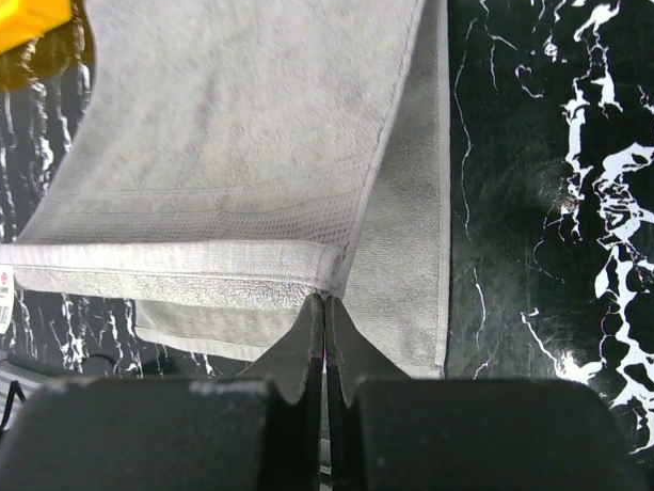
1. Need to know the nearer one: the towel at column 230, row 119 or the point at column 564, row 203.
point at column 564, row 203
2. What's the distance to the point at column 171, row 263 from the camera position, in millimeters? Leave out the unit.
210
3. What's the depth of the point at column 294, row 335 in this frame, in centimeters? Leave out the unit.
10.4
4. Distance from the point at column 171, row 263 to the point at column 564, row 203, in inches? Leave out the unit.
8.7
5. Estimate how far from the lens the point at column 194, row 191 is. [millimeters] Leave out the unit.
332
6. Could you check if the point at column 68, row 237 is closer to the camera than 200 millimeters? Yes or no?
No.
